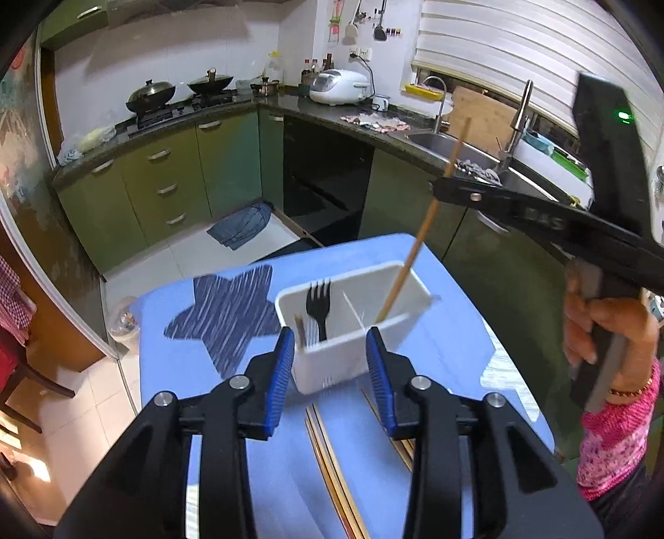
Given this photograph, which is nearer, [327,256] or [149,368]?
[149,368]

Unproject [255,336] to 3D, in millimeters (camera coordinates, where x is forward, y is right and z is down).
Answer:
(367, -112, 96)

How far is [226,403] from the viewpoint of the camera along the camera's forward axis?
69 millimetres

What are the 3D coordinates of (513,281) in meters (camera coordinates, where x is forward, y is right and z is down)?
(0.669, 0.592, 0.030)

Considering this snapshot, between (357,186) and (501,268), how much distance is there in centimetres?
66.1

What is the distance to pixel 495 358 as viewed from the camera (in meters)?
0.361

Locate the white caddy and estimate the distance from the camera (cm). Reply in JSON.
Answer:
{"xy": [357, 353], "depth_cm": 24.7}

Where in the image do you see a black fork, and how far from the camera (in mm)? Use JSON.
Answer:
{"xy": [318, 309], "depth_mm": 265}

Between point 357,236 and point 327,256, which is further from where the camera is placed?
point 357,236

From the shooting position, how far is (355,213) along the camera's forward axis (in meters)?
1.132

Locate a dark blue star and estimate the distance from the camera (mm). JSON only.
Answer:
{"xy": [226, 315], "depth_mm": 385}

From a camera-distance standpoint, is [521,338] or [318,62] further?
[318,62]

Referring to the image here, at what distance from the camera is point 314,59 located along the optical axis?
1.302 metres

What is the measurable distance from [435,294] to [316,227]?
106.8 cm

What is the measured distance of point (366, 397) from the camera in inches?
12.43

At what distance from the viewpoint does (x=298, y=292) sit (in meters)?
0.236

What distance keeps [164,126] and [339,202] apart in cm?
101.8

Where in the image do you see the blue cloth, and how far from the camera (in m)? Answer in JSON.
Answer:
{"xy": [457, 344], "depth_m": 0.379}

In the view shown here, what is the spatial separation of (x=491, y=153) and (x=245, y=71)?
5.911 ft

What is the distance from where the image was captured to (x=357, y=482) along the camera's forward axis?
0.767 feet

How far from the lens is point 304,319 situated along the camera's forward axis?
26.5 cm
